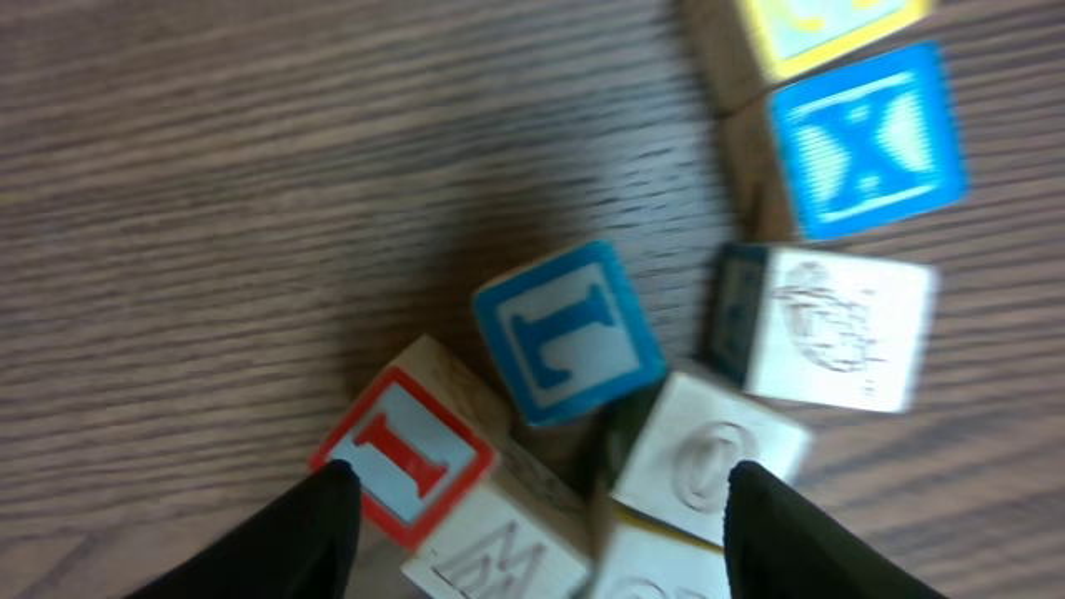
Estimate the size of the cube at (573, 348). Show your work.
Actual span ≈ 3.0 cm
Endpoints: (537, 263), (598, 405)
Span in pixels = √((598 − 537)² + (405 − 263)²) = 155 px
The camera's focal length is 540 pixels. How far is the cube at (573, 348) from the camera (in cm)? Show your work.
Depth = focal length × actual span ÷ span in pixels = 540 × 3.0 ÷ 155 = 10.5 cm
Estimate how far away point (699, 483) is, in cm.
10.8
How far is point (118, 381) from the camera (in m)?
0.14
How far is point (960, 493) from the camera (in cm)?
13.8
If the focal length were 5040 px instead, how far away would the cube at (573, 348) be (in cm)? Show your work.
Depth = focal length × actual span ÷ span in pixels = 5040 × 3.0 ÷ 155 = 97.5 cm
